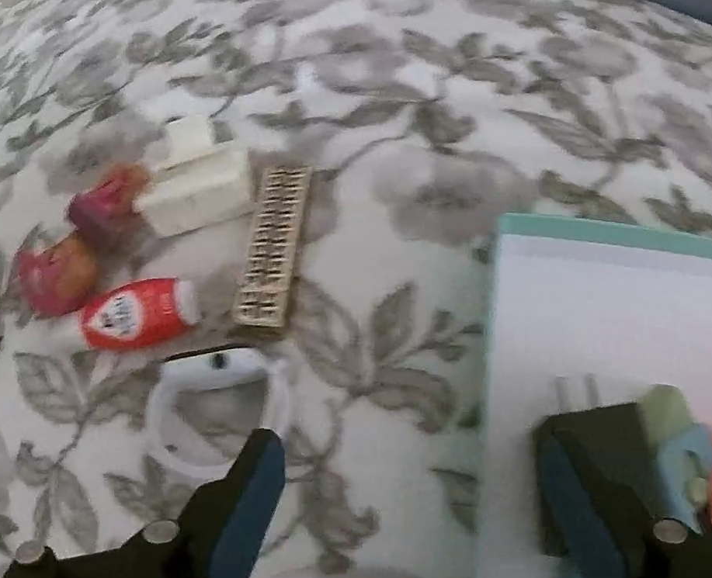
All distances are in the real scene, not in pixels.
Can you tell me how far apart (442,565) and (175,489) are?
110 millimetres

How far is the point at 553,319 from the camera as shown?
0.619 ft

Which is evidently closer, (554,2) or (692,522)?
(692,522)

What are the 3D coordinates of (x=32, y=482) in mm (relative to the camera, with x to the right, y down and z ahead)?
(-158, 87, 175)

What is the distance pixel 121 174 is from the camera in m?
0.20

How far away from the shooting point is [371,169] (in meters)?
0.23

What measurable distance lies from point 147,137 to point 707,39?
436 mm

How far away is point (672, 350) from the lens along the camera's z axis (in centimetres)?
17.8

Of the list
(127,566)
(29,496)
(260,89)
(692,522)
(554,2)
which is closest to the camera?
(127,566)

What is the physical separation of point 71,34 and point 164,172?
26.7 centimetres

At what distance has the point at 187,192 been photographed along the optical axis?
0.20 metres

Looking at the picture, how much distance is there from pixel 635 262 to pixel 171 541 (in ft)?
0.68

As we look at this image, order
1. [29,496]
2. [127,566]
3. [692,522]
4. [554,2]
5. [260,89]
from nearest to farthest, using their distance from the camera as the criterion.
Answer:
[127,566], [692,522], [29,496], [260,89], [554,2]

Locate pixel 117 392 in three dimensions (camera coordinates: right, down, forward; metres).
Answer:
(-0.108, 0.044, 0.192)

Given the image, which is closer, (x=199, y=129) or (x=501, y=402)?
(x=501, y=402)

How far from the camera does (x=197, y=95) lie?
0.26 metres

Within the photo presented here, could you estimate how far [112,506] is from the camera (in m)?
0.17

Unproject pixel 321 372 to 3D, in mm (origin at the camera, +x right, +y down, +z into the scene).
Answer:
(-14, 33, 190)

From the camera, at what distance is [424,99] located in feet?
0.81

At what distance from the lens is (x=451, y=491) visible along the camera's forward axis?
0.17 meters

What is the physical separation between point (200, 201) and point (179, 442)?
0.343 feet

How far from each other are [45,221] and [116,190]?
86 millimetres

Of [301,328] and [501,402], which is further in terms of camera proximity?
[301,328]
